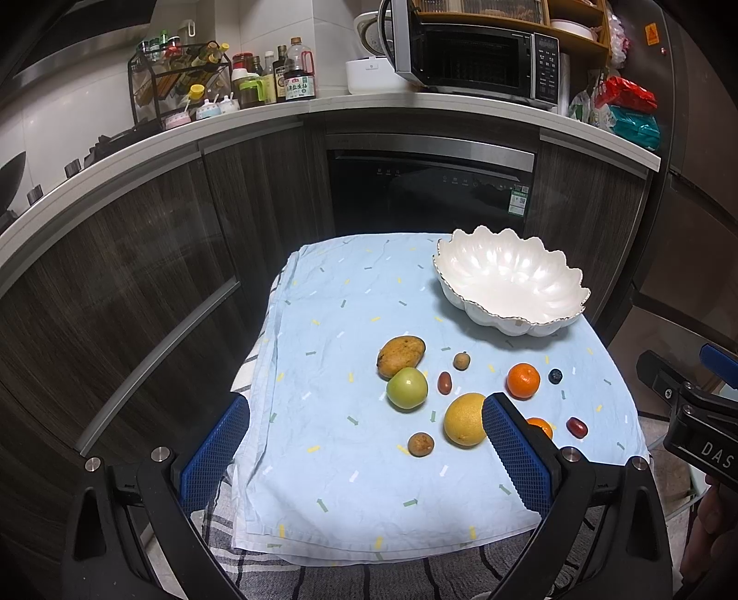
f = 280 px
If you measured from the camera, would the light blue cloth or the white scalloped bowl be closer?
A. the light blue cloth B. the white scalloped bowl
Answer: A
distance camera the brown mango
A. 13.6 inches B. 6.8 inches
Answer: A
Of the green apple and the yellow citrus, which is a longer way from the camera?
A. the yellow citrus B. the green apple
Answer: B
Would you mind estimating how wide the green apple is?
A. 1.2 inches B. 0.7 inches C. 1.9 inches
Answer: C
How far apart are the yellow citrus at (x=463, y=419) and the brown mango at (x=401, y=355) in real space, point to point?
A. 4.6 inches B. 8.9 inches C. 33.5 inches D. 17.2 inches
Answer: A
